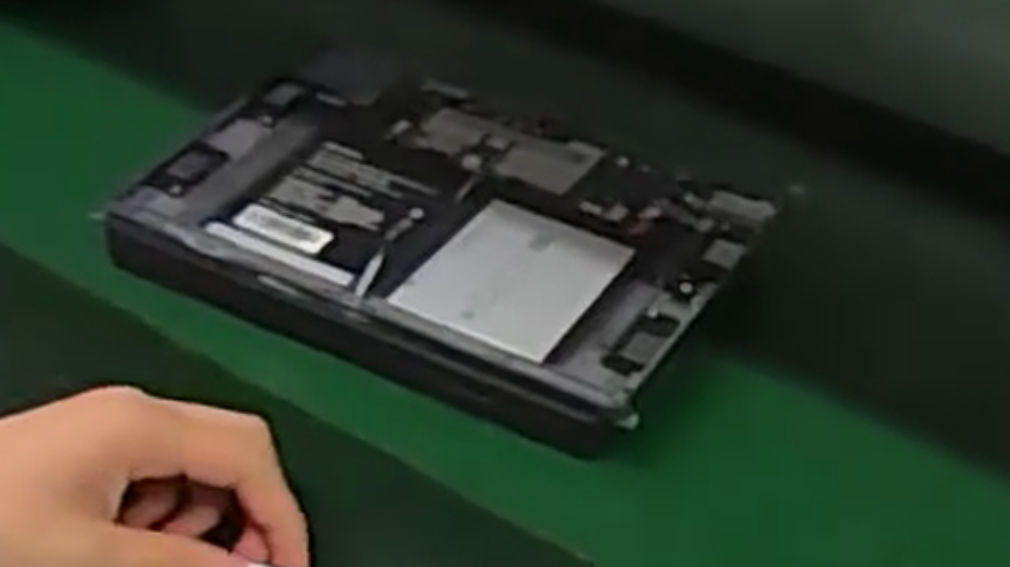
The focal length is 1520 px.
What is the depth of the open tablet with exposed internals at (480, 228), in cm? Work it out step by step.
Endpoints: (172, 152), (679, 342)
Physical size ~ 23.5 cm
Size in the image = sqrt((679 - 172)**2 + (342 - 152)**2) = 541 px
Depth = focal length * physical size / size in the image = 1520 * 23.5 / 541 = 66.0 cm
